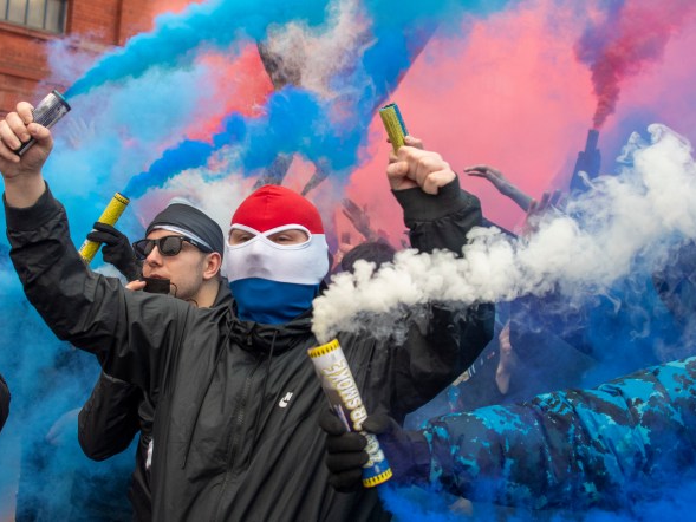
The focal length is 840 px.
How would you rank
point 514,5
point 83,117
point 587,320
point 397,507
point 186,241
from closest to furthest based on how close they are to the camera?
point 397,507 → point 587,320 → point 186,241 → point 514,5 → point 83,117

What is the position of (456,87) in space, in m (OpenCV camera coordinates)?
(0.65, -1.03, 5.01)

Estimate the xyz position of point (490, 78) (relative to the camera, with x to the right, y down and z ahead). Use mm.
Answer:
(820, -1047, 4833)

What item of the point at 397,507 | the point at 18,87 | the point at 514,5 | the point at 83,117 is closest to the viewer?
the point at 397,507

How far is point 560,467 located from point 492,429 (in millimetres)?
191

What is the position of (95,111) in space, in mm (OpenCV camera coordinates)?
(-1630, -964, 5405)

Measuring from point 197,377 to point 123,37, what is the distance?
9728 millimetres

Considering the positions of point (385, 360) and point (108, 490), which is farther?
point (108, 490)

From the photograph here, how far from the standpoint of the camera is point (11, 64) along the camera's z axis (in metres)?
10.8

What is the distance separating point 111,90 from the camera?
531 cm

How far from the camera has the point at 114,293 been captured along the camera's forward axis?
7.92 ft

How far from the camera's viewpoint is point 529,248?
209 cm

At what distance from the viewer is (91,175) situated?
516 cm

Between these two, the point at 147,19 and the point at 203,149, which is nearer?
the point at 203,149

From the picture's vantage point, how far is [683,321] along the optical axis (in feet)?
7.64

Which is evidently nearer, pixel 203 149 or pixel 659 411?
pixel 659 411

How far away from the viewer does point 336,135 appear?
4.94m

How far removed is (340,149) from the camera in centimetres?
500

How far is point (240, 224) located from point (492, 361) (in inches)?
71.5

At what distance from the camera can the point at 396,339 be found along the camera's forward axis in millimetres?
2218

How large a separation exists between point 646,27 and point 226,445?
317cm

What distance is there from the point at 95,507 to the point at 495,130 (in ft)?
9.55

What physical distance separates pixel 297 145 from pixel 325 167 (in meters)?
0.24
